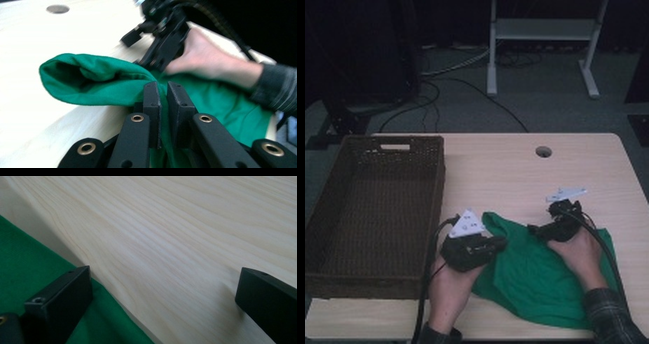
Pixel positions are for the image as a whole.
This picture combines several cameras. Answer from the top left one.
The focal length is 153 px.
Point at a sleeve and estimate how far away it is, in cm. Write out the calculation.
Pixel: (278, 90)
Opposite edges: (272, 110), (282, 64)
Size in pixels = √((282 - 272)² + (110 - 64)²) = 47 px
True size ≈ 7.3 cm
Distance from the camera = focal length × true size / size in pixels = 153 × 7.3 / 47 = 23.8 cm
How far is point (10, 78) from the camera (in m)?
0.216
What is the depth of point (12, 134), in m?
0.168
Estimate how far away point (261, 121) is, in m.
0.229
